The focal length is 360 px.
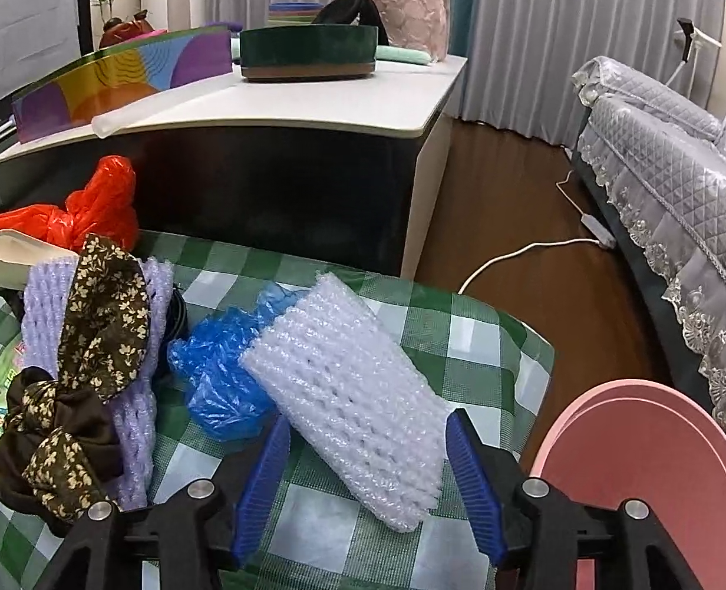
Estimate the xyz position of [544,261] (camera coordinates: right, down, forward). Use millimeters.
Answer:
(448, -90, 819)

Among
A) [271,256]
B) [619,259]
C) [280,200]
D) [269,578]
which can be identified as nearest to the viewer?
[269,578]

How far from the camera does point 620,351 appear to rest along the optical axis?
60.7 cm

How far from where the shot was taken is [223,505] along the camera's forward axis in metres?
0.067

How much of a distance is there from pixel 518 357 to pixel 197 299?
0.207 metres

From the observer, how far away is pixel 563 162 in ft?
4.930

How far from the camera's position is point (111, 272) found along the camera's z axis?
0.139 m

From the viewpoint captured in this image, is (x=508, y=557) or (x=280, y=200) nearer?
(x=508, y=557)

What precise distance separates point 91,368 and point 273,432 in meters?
0.101

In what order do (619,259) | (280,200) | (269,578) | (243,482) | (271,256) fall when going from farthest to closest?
(619,259), (271,256), (280,200), (269,578), (243,482)

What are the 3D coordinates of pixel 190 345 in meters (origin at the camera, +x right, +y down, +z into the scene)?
(-0.078, 0.021, 0.149)

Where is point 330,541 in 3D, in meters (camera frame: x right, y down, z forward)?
(-0.013, 0.096, 0.118)

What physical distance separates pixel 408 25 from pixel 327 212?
0.592 m

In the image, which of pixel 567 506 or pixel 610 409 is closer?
pixel 567 506

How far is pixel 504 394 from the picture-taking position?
17.4 centimetres

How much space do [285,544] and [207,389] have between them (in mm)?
69

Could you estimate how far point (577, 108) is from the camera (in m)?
1.521

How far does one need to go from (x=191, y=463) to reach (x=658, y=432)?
0.350 metres

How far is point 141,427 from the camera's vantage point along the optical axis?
0.132 metres

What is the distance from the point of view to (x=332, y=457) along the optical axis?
115mm

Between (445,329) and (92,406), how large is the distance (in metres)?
0.186

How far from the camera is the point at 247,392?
0.130m

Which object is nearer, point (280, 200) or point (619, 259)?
point (280, 200)
